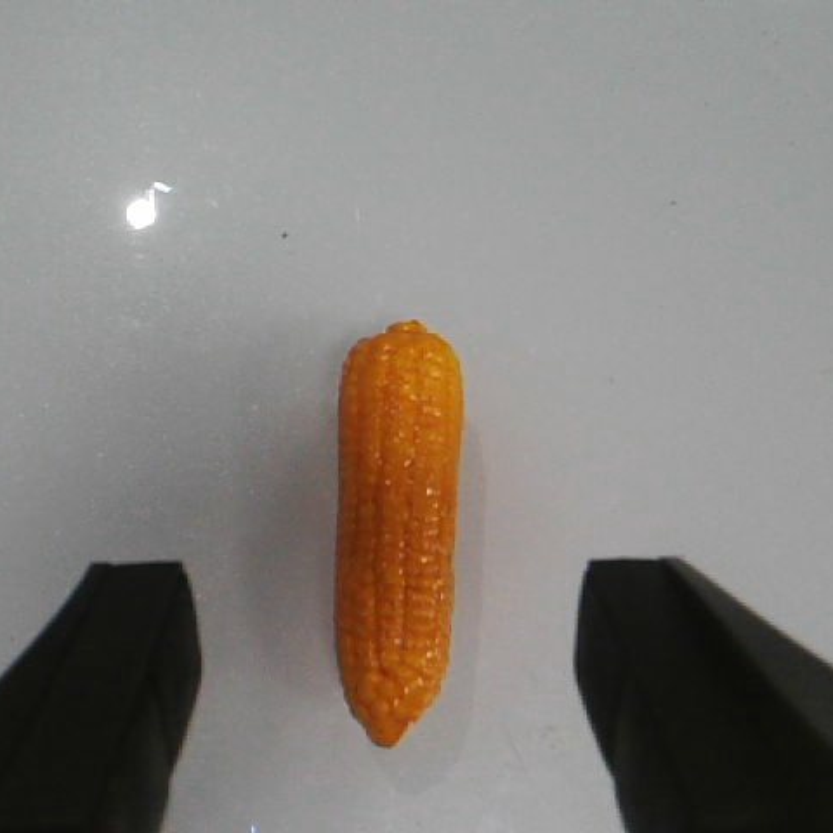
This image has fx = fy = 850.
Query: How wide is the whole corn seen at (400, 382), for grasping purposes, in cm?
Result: 3.8
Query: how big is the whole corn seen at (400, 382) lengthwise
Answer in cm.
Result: 13.8
